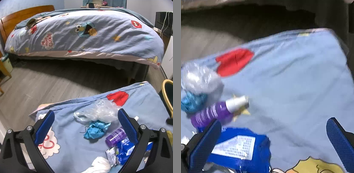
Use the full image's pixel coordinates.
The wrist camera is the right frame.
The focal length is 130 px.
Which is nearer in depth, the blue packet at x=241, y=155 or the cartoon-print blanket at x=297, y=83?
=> blue packet
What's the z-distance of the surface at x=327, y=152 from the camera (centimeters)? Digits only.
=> 16.8
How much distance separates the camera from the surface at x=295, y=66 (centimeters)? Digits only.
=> 23.6
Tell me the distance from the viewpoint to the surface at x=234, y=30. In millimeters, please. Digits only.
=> 678
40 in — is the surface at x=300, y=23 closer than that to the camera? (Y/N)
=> Y
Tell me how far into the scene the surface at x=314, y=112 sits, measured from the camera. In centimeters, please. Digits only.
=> 19.8
